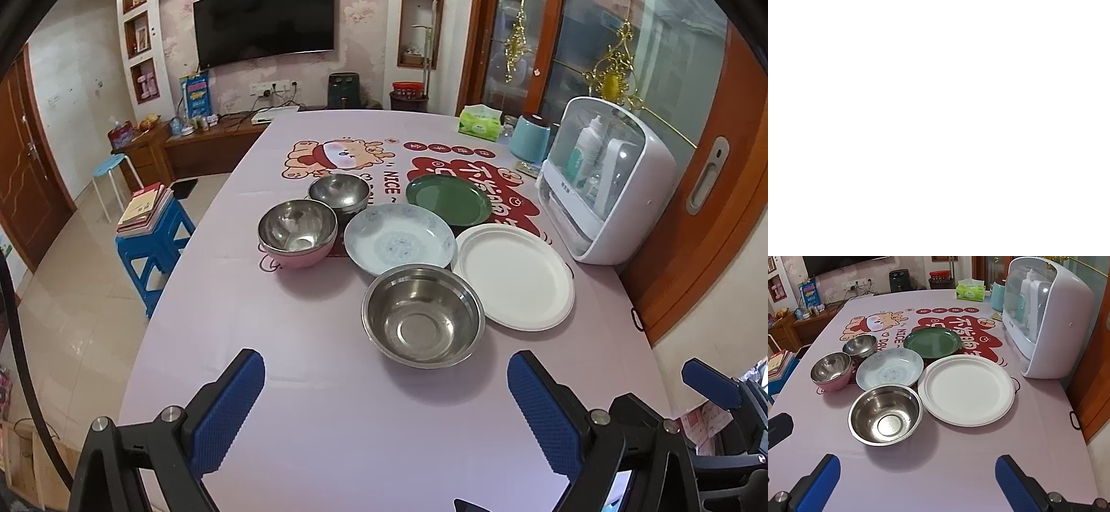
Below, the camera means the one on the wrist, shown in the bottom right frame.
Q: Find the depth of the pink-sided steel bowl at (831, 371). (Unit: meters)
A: About 0.501 meters
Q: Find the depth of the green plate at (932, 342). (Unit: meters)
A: About 0.586 meters
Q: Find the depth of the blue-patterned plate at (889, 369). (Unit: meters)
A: About 0.524 meters
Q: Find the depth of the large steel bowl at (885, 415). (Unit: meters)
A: About 0.429 meters
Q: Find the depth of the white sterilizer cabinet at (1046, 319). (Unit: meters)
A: About 0.300 meters
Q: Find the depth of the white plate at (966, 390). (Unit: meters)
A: About 0.451 meters
